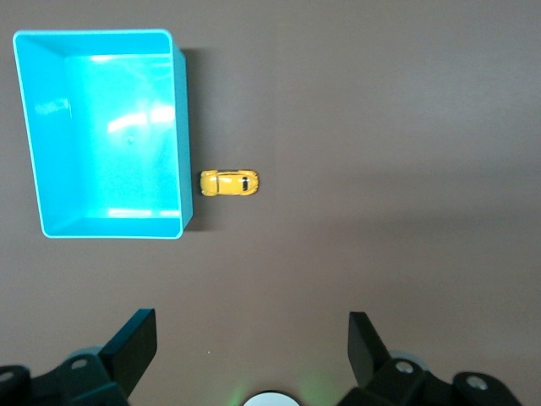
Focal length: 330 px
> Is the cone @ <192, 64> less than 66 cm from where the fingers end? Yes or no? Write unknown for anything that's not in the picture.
unknown
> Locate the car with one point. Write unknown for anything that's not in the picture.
<228, 183>
